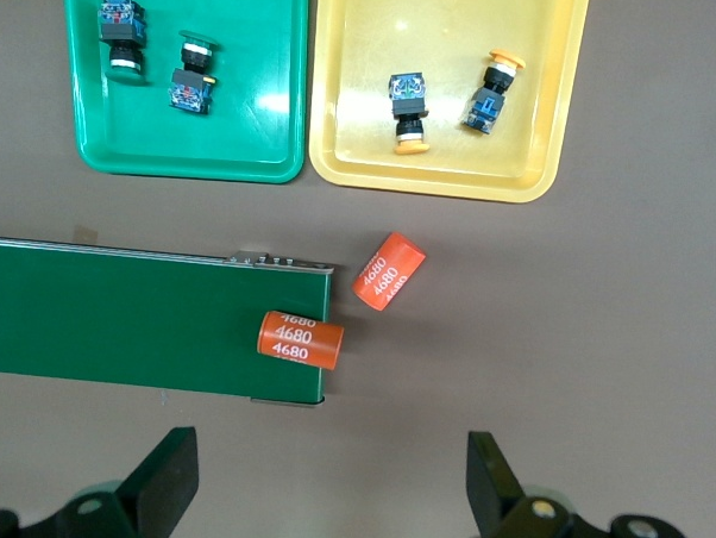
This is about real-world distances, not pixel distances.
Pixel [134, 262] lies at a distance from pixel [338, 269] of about 22.1 cm.
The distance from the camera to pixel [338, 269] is 55.1 cm.
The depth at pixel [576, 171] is 50.8 cm.
